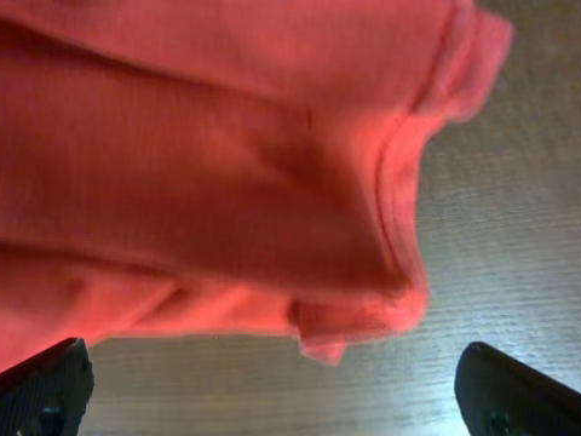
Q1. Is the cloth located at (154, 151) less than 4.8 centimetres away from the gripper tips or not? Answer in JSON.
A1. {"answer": false}

